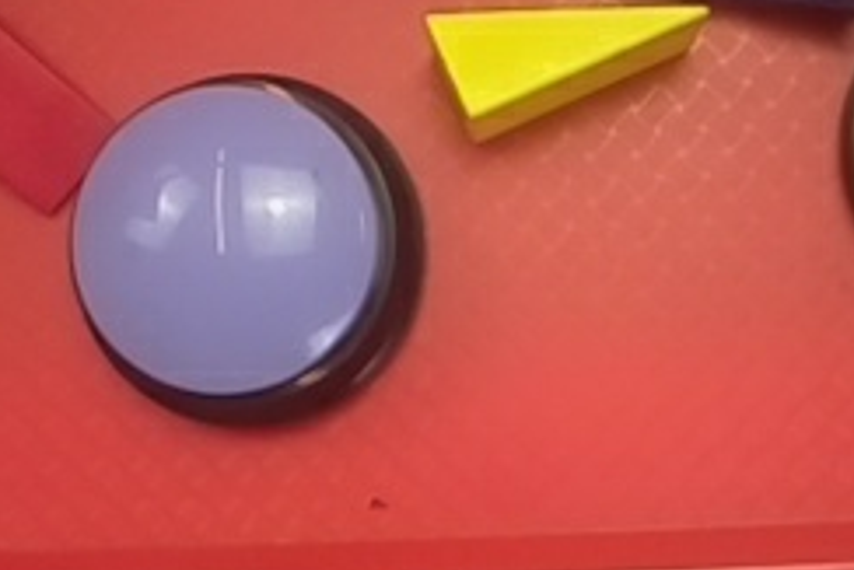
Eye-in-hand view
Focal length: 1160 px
To reach the lavender button located at [239, 239] starting at the yellow wedge located at [558, 61], which would be the wrong way to move in the image, right or left?
right
If the lavender button located at [239, 239] and the yellow wedge located at [558, 61] traded places in a tray, with the lavender button located at [239, 239] moving to where the yellow wedge located at [558, 61] is, which way in the image would the lavender button located at [239, 239] move, left or right?
right
